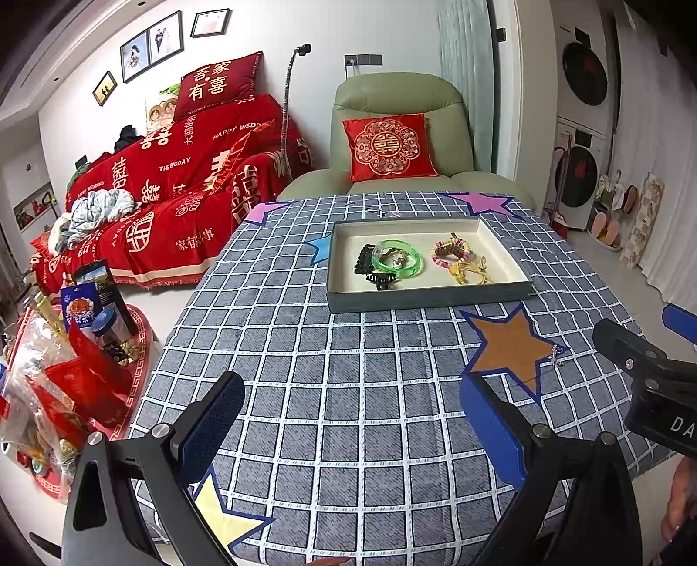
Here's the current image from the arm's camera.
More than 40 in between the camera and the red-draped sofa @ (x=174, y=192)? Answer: yes
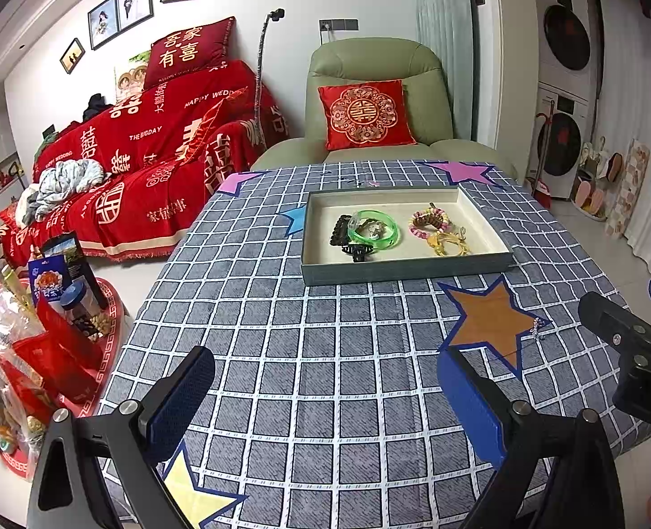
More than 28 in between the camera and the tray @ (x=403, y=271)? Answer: no
